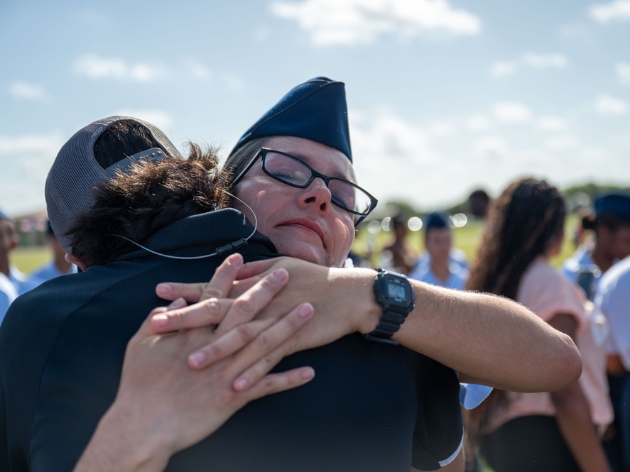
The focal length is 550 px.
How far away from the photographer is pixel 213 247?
1.48 metres

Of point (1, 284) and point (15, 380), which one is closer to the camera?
point (15, 380)

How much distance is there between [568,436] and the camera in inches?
137

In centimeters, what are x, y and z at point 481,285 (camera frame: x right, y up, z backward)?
(119, -35, -391)

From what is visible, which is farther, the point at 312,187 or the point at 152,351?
the point at 312,187

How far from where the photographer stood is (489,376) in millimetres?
1668

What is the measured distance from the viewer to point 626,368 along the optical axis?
4.50m

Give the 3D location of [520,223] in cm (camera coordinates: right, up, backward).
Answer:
(144, 9, -383)

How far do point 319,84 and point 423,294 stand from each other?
1.37m

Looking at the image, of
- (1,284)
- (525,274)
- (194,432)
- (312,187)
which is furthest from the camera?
(1,284)

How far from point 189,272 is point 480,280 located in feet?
9.61

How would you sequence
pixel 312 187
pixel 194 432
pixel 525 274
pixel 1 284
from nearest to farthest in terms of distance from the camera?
pixel 194 432 < pixel 312 187 < pixel 525 274 < pixel 1 284

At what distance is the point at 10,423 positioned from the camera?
140 cm

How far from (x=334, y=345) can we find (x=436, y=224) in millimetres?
6388

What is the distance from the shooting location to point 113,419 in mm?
1242

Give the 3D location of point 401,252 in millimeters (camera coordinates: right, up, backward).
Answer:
(1747, -329, -11079)

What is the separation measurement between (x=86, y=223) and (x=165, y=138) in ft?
1.88

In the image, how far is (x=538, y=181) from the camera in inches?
154

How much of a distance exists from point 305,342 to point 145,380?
378 mm

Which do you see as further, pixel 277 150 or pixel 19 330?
pixel 277 150

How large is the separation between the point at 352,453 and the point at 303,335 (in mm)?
308

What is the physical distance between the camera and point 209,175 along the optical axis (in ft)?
5.86

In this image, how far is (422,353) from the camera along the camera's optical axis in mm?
1605
